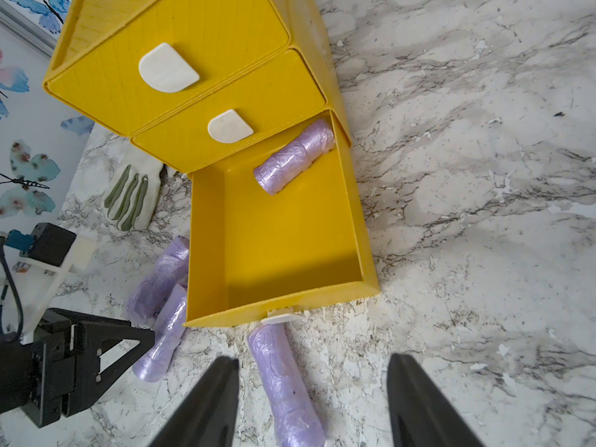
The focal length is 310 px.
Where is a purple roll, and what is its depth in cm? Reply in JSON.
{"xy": [300, 434], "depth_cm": 24.8}
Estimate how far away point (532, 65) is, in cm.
30.3
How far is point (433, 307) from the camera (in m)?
0.267
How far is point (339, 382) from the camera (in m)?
0.279
